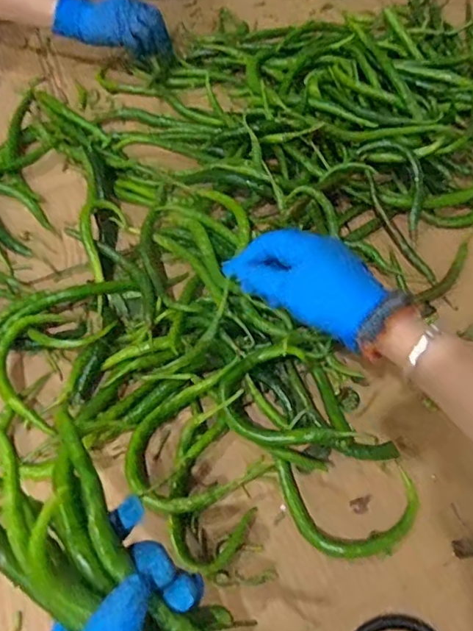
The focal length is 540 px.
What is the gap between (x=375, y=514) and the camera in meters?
0.466

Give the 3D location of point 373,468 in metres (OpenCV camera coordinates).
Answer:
(0.122, 0.136, 0.486)

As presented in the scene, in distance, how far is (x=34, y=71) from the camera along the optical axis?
2.701 feet

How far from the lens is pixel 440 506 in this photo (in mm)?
469

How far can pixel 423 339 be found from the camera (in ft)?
1.212

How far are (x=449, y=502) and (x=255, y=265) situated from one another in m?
0.265

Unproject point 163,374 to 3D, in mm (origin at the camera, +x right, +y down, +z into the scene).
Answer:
(-68, 54, 507)

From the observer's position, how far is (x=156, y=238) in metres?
0.610

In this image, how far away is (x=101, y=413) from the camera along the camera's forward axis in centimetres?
50.6

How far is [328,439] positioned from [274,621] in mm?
144

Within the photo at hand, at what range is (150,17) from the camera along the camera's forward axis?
74.2 centimetres

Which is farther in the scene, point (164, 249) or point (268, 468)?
point (164, 249)

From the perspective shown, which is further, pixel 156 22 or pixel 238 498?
pixel 156 22

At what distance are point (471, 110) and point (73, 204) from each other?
0.529 metres

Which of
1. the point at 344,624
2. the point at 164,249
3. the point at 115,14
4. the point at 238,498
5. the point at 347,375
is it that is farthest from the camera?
the point at 115,14

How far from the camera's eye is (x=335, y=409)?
1.666 feet

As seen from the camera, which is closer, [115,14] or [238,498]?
[238,498]

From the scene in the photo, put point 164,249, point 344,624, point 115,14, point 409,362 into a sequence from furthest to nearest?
point 115,14 > point 164,249 > point 344,624 > point 409,362

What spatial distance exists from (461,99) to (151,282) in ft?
1.585

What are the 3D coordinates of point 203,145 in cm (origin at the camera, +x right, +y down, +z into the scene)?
(-4.3, -21.7, 68.4)

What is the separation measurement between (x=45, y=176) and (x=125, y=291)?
219 mm

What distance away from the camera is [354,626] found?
42.1 centimetres

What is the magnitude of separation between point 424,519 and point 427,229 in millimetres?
326
